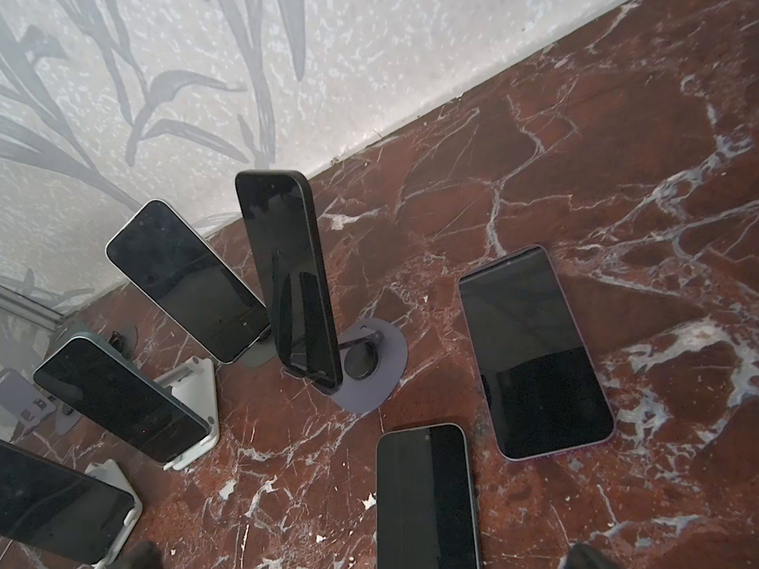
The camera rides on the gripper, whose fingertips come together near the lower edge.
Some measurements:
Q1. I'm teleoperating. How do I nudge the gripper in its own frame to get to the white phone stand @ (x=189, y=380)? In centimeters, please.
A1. Left: 20.5 cm, down: 17.0 cm, forward: 33.6 cm

